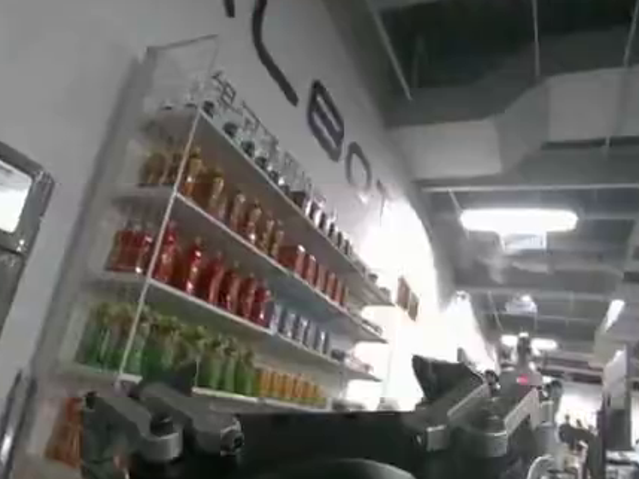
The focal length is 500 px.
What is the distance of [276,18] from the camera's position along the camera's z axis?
9.694 ft

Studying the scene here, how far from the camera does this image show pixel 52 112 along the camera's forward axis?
1.624 m

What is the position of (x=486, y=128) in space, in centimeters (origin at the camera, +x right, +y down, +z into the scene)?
(140.0, -93.4, 428.6)

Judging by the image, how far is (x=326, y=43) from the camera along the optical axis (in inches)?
141.52

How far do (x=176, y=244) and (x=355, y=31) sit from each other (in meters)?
2.943

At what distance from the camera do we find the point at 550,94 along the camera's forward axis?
399.1cm

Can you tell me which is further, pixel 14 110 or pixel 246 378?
pixel 246 378

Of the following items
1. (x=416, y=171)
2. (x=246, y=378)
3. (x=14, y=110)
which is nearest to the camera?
(x=14, y=110)

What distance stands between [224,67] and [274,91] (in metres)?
0.504

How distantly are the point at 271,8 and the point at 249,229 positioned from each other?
1.497 metres

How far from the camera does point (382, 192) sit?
15.633ft

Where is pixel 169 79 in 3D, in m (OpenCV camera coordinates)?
(-0.617, -0.653, 1.990)

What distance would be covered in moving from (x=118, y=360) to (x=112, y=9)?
131.5 cm

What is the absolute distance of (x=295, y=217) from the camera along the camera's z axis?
2.583 meters

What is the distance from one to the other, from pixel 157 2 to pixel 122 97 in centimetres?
48.4

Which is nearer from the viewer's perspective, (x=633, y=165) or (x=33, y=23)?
(x=33, y=23)

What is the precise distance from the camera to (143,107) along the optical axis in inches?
72.96

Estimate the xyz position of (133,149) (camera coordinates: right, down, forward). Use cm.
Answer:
(-70.9, -34.2, 183.7)

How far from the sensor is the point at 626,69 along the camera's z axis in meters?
3.528

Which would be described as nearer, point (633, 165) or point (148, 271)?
point (148, 271)

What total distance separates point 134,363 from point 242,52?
176.5 centimetres

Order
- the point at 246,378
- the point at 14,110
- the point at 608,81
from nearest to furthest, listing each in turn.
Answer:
the point at 14,110, the point at 246,378, the point at 608,81

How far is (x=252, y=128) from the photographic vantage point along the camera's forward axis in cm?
273.3
